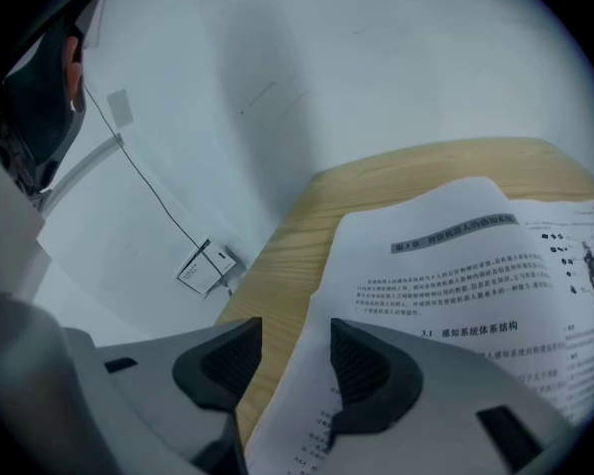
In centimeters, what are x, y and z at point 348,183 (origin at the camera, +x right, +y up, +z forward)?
(9.9, 10.5, 27.6)

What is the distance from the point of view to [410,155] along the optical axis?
9.47 inches

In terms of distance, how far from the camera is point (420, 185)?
17.4 centimetres

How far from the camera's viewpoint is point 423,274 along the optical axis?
103mm

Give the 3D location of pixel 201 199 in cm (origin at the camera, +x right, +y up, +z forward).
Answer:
(-49.2, 19.9, 69.3)

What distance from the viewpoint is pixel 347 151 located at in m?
0.338

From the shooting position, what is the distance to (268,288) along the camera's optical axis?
0.187m

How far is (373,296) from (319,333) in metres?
0.056

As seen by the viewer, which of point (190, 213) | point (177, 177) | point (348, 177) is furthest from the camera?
point (190, 213)

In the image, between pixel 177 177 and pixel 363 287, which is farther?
pixel 177 177

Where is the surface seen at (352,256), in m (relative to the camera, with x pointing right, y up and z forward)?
(0.060, -0.020, 0.157)

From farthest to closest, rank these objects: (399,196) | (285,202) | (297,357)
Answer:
(285,202) → (399,196) → (297,357)

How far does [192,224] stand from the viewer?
2.611ft

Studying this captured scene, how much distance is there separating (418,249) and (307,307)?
0.398 feet

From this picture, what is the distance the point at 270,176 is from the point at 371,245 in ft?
1.358

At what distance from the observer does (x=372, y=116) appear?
25.8cm

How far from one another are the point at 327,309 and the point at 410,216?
13.8 cm

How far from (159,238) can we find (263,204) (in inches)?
24.96

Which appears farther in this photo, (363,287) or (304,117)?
(304,117)

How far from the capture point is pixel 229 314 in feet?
0.612

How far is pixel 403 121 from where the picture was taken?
9.27 inches

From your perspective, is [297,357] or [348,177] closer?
[297,357]

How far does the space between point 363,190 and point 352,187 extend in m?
0.029
